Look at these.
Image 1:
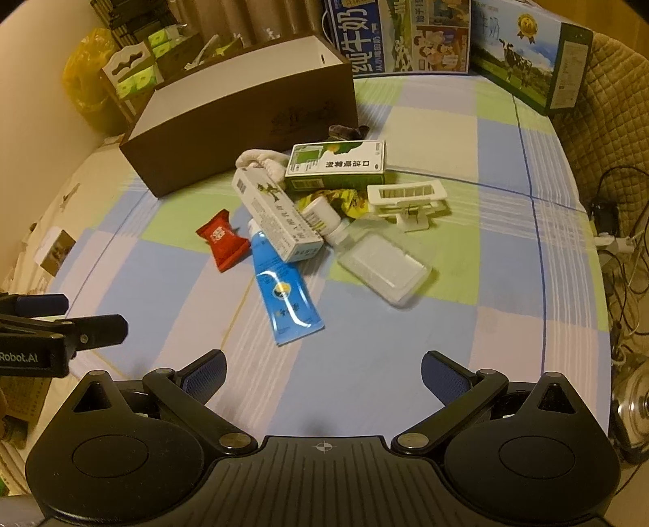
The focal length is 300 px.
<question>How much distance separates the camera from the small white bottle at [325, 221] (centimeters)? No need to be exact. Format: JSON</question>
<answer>{"estimate_cm": 30}</answer>
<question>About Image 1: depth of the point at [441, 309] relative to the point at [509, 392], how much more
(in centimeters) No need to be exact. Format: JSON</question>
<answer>{"estimate_cm": 19}</answer>
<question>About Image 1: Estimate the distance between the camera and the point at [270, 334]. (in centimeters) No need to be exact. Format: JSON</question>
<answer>{"estimate_cm": 28}</answer>
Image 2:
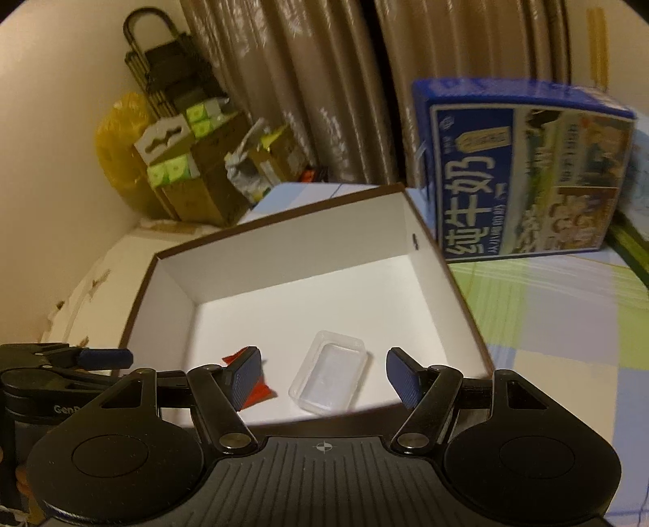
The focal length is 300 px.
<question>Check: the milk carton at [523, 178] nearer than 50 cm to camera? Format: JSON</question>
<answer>{"estimate": true}</answer>
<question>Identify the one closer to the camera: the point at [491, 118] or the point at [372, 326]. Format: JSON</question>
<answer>{"estimate": "point at [491, 118]"}</answer>
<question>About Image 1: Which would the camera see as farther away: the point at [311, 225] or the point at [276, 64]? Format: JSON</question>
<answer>{"estimate": "point at [276, 64]"}</answer>
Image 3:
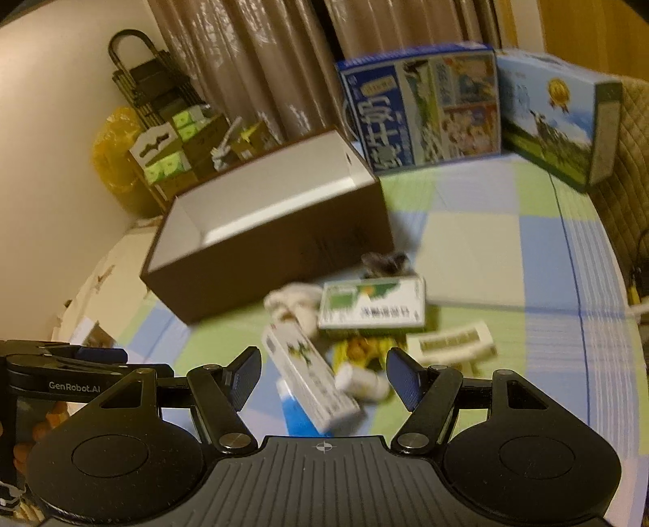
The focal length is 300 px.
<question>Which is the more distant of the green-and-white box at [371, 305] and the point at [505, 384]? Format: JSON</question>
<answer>{"estimate": "green-and-white box at [371, 305]"}</answer>
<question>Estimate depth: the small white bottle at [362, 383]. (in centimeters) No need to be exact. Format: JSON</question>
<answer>{"estimate_cm": 27}</answer>
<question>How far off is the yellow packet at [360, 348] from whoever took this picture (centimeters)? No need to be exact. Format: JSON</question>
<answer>{"estimate_cm": 31}</answer>
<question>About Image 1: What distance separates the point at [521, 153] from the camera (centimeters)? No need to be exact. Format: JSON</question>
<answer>{"estimate_cm": 35}</answer>
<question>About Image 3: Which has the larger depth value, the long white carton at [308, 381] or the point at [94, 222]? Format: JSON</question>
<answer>{"estimate": "point at [94, 222]"}</answer>
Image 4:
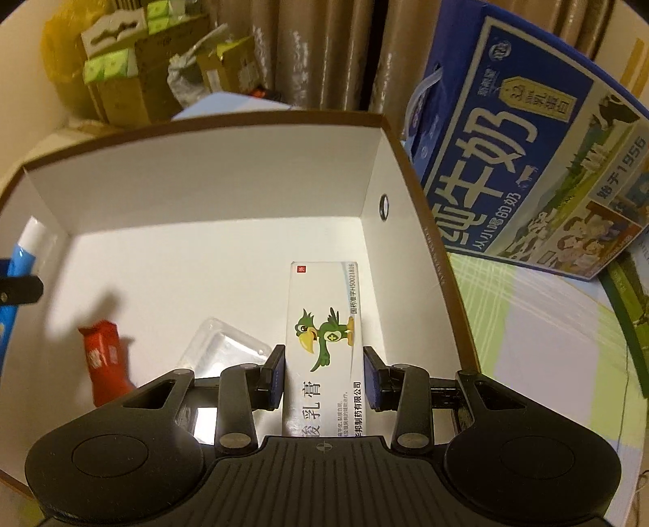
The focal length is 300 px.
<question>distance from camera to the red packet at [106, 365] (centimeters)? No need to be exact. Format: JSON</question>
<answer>{"estimate_cm": 18}</answer>
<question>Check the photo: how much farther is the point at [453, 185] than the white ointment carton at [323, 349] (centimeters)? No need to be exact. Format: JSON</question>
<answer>{"estimate_cm": 8}</answer>
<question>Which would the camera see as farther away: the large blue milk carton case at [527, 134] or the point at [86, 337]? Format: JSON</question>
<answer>{"estimate": "point at [86, 337]"}</answer>
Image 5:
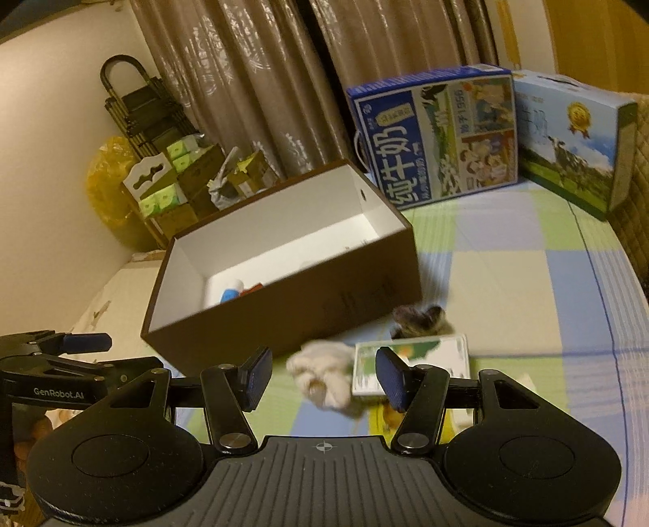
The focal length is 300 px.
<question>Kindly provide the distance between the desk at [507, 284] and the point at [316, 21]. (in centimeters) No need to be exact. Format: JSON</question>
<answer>{"estimate_cm": 151}</answer>
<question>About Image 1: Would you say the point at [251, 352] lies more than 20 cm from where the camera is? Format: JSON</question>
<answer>{"estimate": true}</answer>
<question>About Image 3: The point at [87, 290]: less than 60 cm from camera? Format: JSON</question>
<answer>{"estimate": false}</answer>
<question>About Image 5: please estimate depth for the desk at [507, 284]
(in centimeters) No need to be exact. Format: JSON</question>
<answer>{"estimate_cm": 35}</answer>
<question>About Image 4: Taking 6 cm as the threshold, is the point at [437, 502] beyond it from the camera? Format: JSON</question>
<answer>{"estimate": false}</answer>
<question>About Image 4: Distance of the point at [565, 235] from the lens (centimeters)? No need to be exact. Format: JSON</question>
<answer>{"estimate_cm": 23}</answer>
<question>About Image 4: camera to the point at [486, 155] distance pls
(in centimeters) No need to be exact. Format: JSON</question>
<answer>{"estimate_cm": 18}</answer>
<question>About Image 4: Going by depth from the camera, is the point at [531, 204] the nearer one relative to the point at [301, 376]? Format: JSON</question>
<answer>{"estimate": false}</answer>
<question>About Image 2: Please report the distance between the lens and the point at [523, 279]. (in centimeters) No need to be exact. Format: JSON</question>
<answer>{"estimate_cm": 34}</answer>
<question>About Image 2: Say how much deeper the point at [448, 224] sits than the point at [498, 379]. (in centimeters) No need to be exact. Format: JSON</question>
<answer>{"estimate_cm": 27}</answer>
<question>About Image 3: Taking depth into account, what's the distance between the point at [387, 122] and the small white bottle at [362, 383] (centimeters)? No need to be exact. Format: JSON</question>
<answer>{"estimate_cm": 43}</answer>
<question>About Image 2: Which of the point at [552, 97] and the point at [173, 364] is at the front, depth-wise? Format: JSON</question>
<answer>{"estimate": "point at [552, 97]"}</answer>
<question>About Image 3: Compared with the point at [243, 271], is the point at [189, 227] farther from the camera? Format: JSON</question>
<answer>{"estimate": true}</answer>
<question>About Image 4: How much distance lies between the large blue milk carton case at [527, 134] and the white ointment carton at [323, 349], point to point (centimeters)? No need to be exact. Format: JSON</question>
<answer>{"estimate_cm": 20}</answer>
